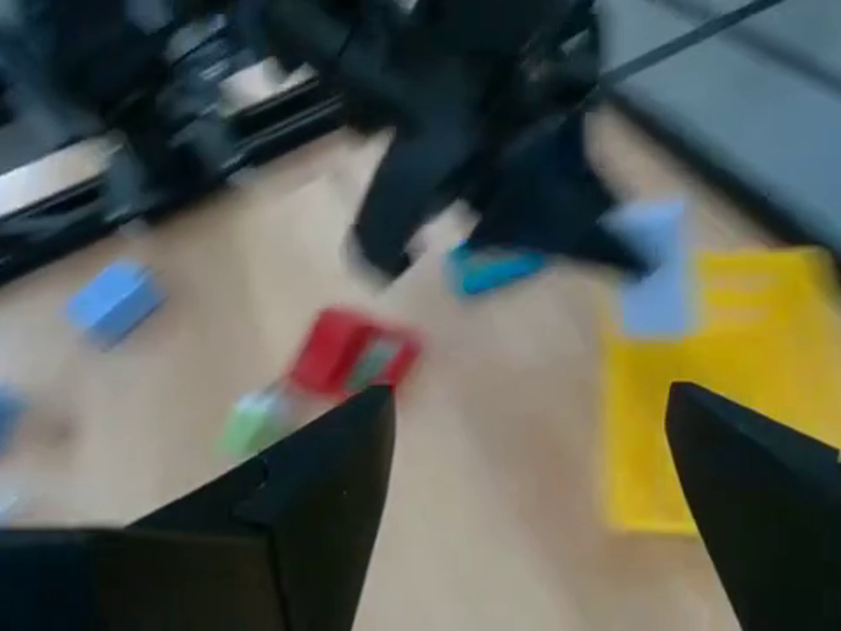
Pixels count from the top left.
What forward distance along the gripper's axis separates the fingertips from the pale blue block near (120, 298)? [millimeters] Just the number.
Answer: 308
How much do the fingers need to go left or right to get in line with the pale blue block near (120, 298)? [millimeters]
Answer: 288 to the left
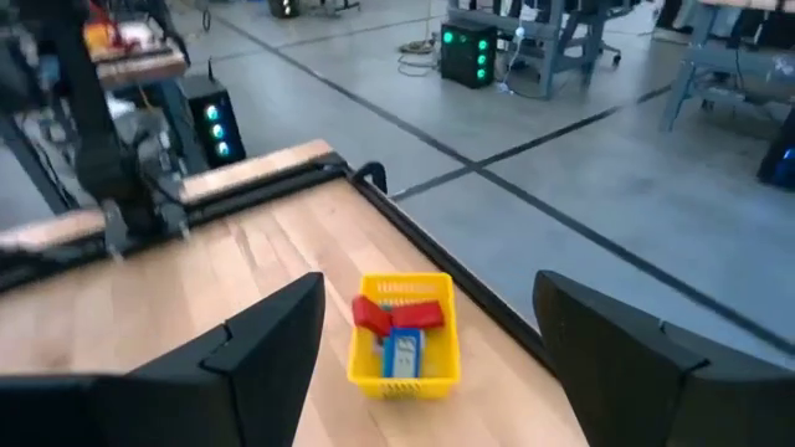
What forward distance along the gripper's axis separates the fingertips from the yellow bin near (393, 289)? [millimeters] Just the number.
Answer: 364
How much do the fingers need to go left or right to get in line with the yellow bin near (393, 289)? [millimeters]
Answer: 16 to the left
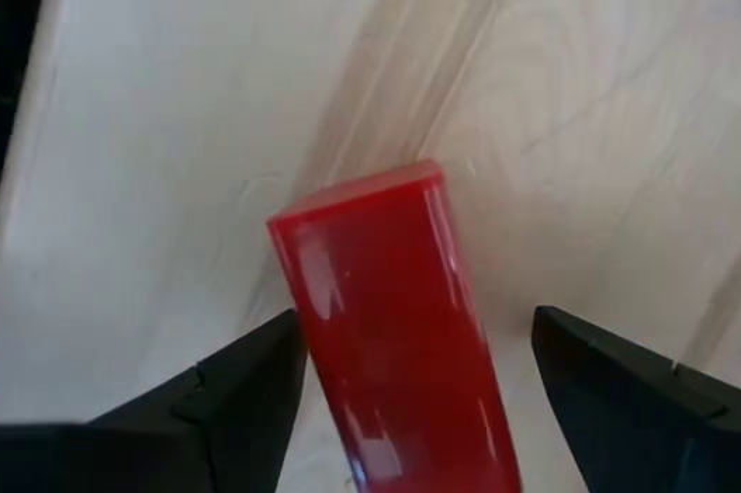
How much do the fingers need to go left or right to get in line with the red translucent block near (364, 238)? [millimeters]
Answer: 13 to the left
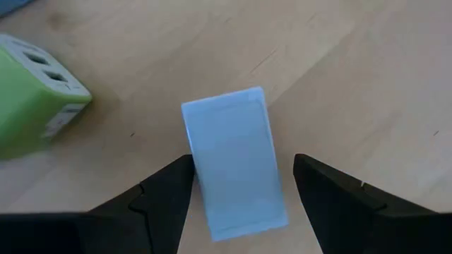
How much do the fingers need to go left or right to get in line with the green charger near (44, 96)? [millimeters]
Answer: 68 to the left
